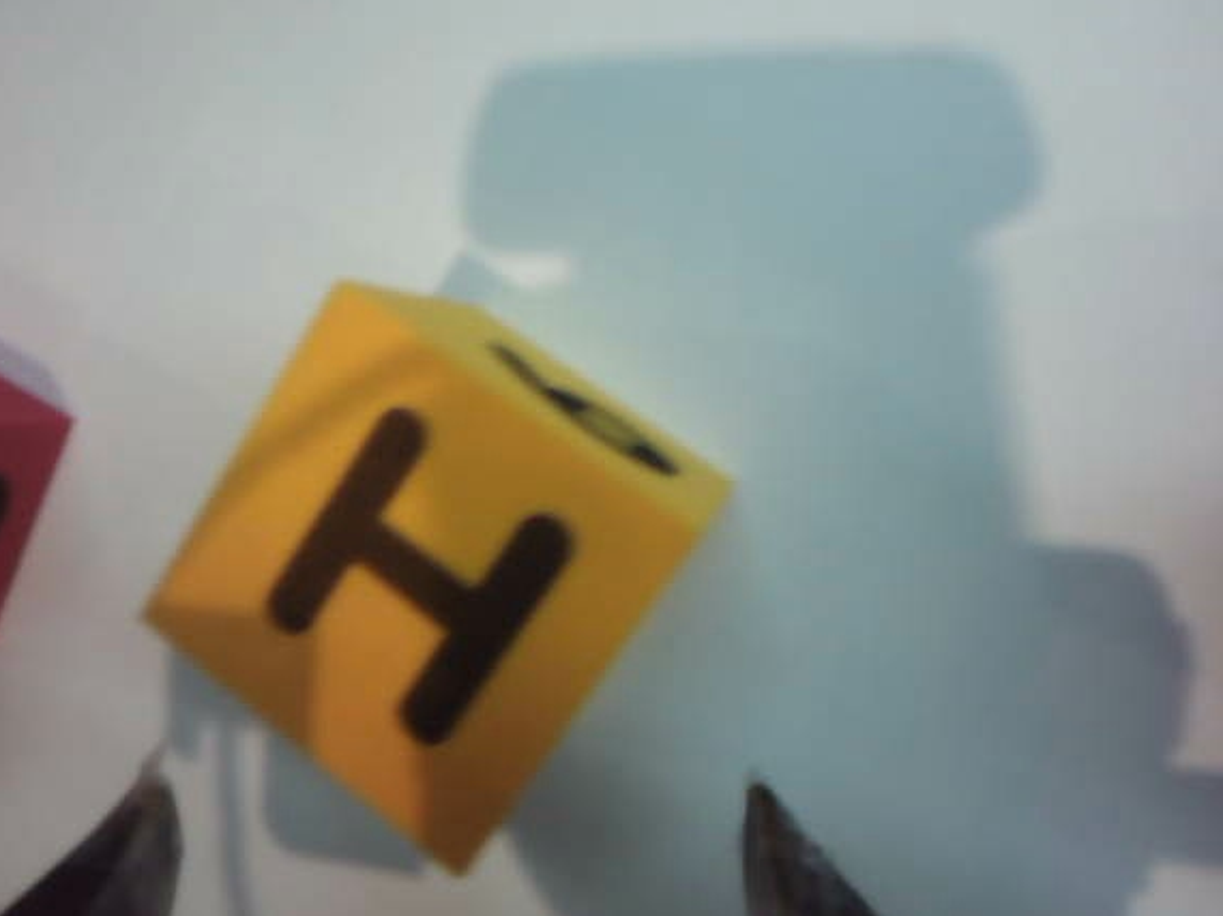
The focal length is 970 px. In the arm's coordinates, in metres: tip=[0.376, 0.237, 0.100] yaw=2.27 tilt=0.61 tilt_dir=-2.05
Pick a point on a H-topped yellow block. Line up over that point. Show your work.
H-topped yellow block: at (440, 610)
Going straight down, the gripper lands at: (476, 785)
Gap right in the picture: about -0.004 m
Gap up in the picture: about 0.019 m
Picture right, in the arm's axes = (cos(yaw), sin(yaw)) = (cos(2.27), sin(2.27)) = (-0.644, 0.765)
Picture up, in the arm's axes = (-sin(yaw), cos(yaw)) = (-0.765, -0.644)
Move = gap right * picture right + gap up * picture up = -0.004 * (-0.644, 0.765) + 0.019 * (-0.765, -0.644) = (-0.012, -0.015) m
Target = tip + move = (0.376, 0.237) + (-0.012, -0.015) = (0.364, 0.222) m
Distance to move = sqrt((-0.012)^2 + (-0.015)^2) = 0.019 m
Already lined up (within 0.02 m)? 0.019 < 0.02, so yes
